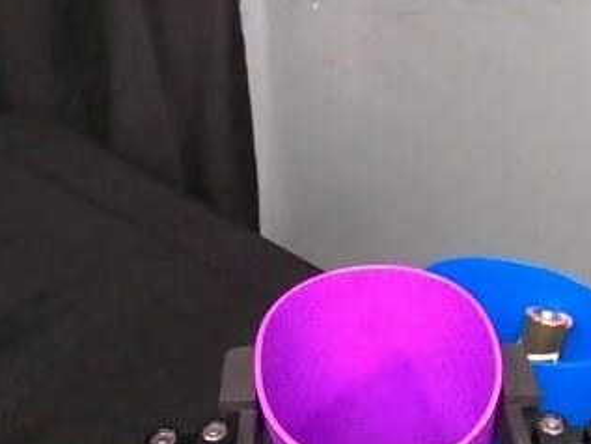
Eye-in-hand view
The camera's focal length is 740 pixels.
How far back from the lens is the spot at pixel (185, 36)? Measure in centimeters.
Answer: 86.8 cm
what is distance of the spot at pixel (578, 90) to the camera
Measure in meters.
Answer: 0.639 m
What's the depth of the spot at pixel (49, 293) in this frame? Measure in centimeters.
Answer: 54.2 cm
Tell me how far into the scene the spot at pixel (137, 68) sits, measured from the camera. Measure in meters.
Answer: 0.872 m
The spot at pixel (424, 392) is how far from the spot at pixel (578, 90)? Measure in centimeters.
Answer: 53.7 cm
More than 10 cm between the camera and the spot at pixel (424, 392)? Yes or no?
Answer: Yes
